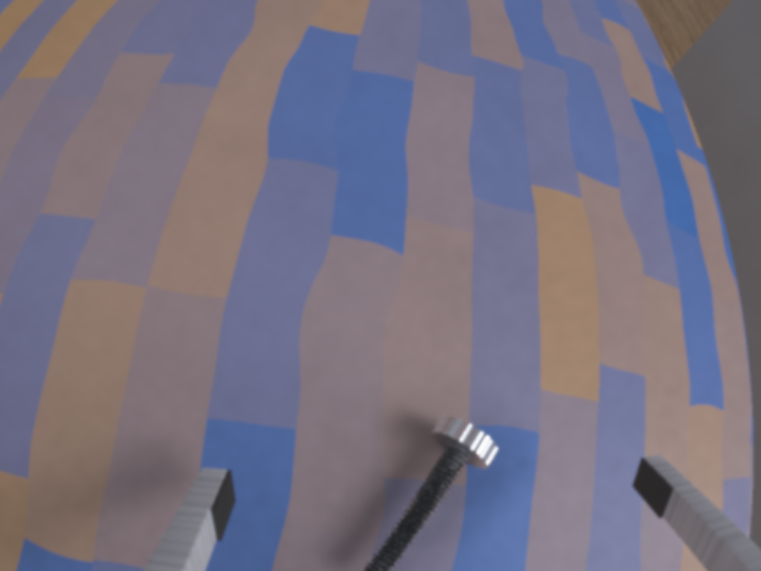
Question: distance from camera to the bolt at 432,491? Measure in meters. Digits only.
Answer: 0.119

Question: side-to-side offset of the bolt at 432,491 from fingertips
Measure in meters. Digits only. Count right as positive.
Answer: -0.003

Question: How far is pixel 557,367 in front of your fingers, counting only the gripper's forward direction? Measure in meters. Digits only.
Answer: 0.048

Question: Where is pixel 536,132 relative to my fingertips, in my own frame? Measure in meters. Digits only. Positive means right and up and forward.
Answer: [+0.057, +0.101, +0.107]

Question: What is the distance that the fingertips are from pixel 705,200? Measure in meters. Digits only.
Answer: 0.222

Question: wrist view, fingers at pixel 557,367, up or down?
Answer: up

